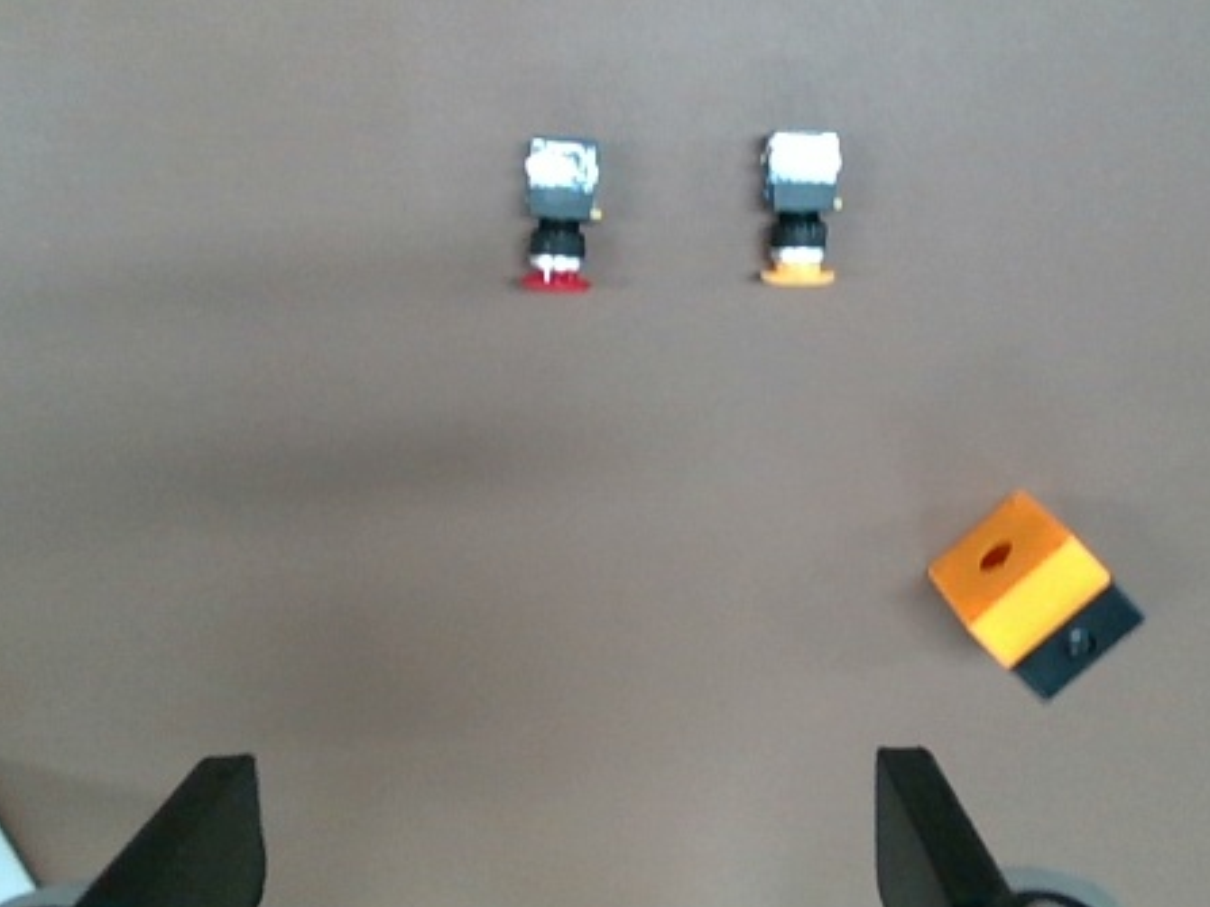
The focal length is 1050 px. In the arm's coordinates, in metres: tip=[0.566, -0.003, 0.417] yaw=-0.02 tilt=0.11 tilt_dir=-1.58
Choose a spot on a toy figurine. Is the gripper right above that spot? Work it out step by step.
Toy figurine: at (556, 220)
Going straight down, the gripper lands at: (608, 325)
Gap right in the picture ≈ -0.025 m
Gap up in the picture ≈ 0.059 m
Picture right, in the arm's axes = (cos(yaw), sin(yaw)) = (cos(-0.02), sin(-0.02)) = (1.000, -0.020)
Picture up, in the arm's axes = (-sin(yaw), cos(yaw)) = (0.020, 1.000)
Move = gap right · picture right + gap up · picture up = -0.025 · (1.000, -0.020) + 0.059 · (0.020, 1.000) = (-0.024, 0.059) m
New position = tip + move = (0.566, -0.003) + (-0.024, 0.059) = (0.542, 0.056) m
Length of the move = √((-0.024)² + 0.059²) = 0.064 m
Lined up (within 0.02 m)? 0.064 ≥ 0.02, so no
